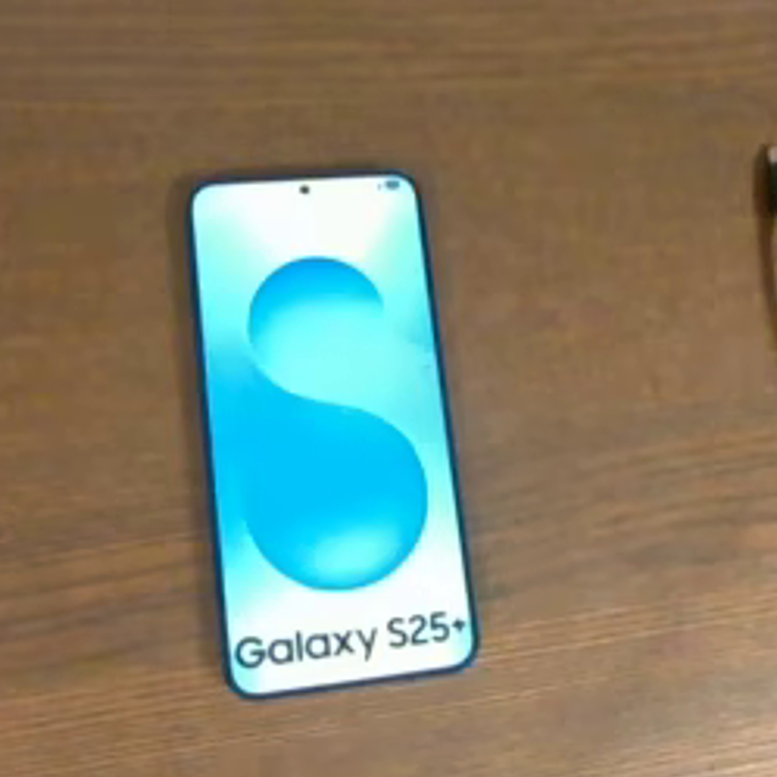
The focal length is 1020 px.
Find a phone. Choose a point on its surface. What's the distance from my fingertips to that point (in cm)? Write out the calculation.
Where the fingertips would meet: pixel (407, 717), depth ≈ 9.5 cm
Phone: pixel (341, 557), depth ≈ 30.5 cm
Ahead = object depth − fingertip depth = 30.5 − 9.5 = 21.0 cm
Right of the fingertips ≈ -2.2 cm
Down from the fingertips ≈ 2.6 cm
Distance = √(ahead² + right² + down²) = √(21.0² + (-2.2)² + 2.6²) = 21.3 cm
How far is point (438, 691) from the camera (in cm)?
31.0
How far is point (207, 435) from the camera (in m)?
0.307
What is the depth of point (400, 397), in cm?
31.9
